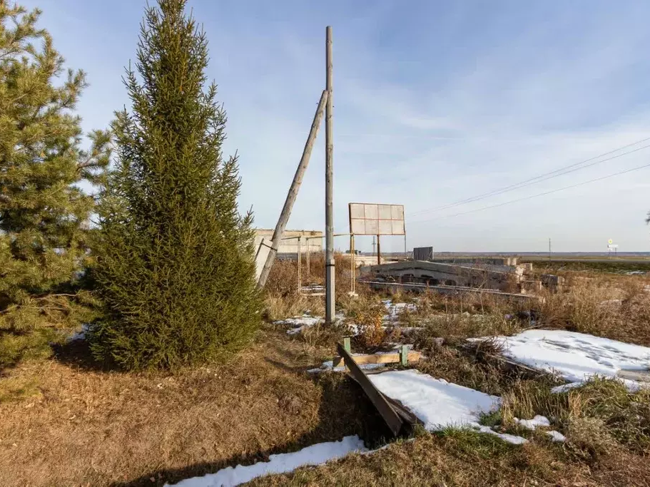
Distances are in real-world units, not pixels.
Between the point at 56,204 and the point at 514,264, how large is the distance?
14552mm

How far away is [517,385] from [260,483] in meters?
3.24

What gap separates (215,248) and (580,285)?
10095 mm

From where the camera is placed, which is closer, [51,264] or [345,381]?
[51,264]

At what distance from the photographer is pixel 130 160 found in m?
5.50

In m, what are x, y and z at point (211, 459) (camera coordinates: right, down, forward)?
(-1.23, 2.33, 4.18)

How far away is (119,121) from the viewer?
5524mm

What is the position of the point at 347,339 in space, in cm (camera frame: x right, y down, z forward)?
(36, 157, 644)

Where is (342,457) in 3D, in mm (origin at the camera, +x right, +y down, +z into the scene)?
(154, 1895, 3466)

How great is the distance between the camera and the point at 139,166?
18.2 ft

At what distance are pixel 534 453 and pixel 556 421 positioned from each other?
29.5 inches

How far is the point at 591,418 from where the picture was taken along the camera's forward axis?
3.78 metres

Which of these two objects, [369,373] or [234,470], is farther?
[369,373]

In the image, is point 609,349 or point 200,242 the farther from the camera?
point 609,349

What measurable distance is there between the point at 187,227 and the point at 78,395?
262 cm

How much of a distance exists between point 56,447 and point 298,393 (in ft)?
9.16

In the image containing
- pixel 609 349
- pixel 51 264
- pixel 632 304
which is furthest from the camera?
pixel 632 304

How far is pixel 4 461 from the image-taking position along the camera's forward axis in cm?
387

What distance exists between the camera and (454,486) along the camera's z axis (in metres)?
2.93

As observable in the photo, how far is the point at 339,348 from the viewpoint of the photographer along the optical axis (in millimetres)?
6117

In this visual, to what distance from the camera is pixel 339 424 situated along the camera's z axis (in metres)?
4.94

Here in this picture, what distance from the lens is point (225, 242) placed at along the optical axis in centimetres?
581

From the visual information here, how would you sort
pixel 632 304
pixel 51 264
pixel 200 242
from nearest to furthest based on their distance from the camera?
pixel 51 264 < pixel 200 242 < pixel 632 304
